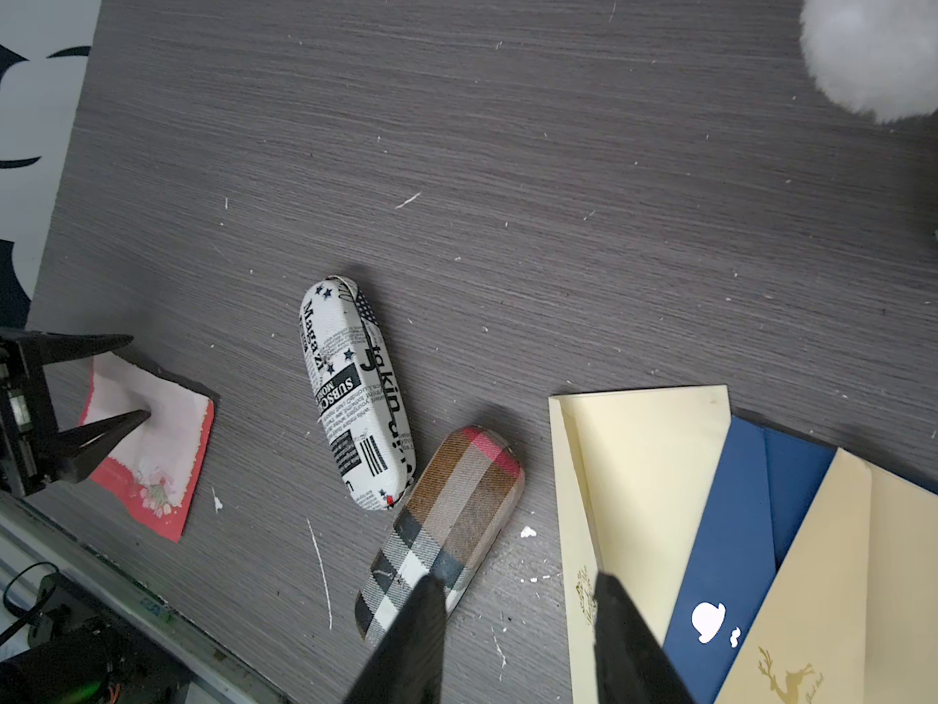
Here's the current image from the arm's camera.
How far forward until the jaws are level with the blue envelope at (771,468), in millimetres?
about 133 mm
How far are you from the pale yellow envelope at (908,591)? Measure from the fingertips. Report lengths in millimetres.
about 245 mm
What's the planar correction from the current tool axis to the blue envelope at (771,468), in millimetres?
135 mm to the right, 83 mm down
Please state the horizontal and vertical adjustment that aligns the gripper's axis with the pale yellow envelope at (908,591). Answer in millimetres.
193 mm to the right, 120 mm down
